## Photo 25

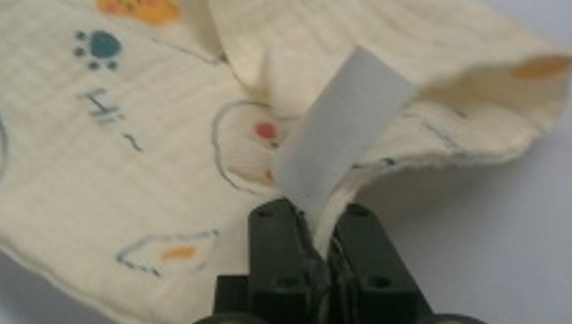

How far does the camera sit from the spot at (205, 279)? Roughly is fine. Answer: 133 mm.
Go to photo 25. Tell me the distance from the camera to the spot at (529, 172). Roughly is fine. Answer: 201 mm.
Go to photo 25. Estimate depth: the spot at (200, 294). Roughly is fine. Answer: 129 mm.
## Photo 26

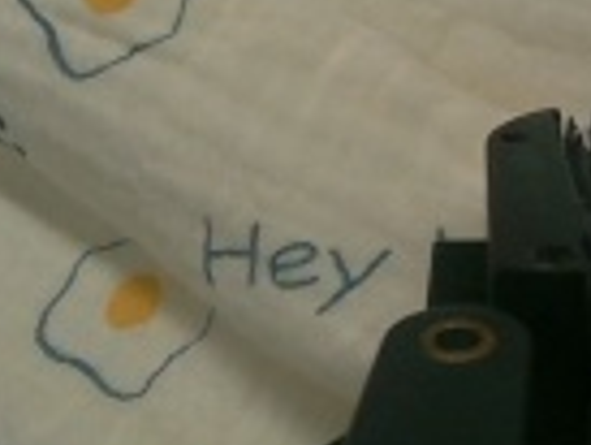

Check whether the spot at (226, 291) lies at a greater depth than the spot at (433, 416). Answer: Yes.
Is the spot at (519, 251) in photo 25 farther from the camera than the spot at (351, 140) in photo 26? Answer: Yes.
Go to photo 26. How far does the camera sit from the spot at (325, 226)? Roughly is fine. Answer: 129 mm.
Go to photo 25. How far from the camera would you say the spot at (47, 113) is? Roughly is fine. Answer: 181 mm.
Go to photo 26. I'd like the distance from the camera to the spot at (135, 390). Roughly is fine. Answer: 151 mm.
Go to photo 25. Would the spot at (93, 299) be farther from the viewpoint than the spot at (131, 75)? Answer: No.
